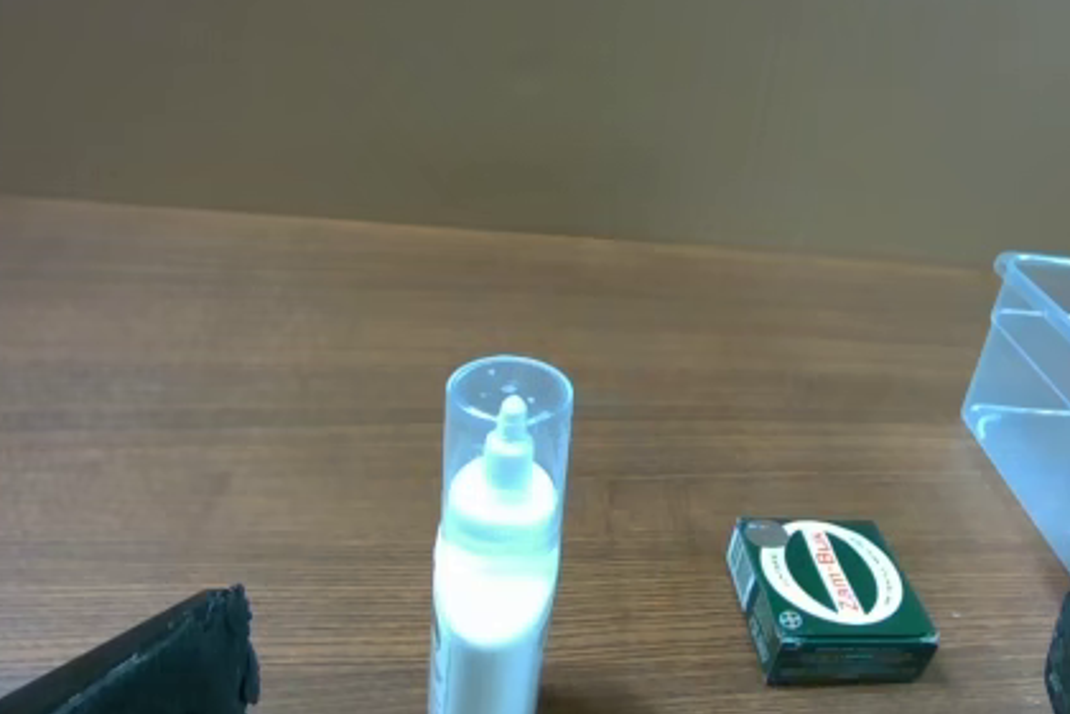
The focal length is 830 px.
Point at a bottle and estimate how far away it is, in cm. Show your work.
Position in the image: (492, 608)
Edge pixels: (435, 573), (557, 582)
Apparent size = √((557 − 435)² + (582 − 573)²) = 122 px
Physical size ≈ 2.8 cm
Distance from the camera = focal length × physical size ÷ apparent size = 830 × 2.8 ÷ 122 = 19.0 cm
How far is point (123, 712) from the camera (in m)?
0.07
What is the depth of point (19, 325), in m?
0.42
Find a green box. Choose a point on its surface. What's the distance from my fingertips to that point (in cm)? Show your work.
Where the fingertips would meet: pixel (648, 632), depth ≈ 9.5 cm
Green box: pixel (839, 620), depth ≈ 30.1 cm
Ahead = object depth − fingertip depth = 30.1 − 9.5 = 20.6 cm
Right of the fingertips ≈ 6.7 cm
Down from the fingertips ≈ 6.9 cm
Distance = √(ahead² + right² + down²) = √(20.6² + 6.7² + 6.9²) = 22.7 cm
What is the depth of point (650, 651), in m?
0.31
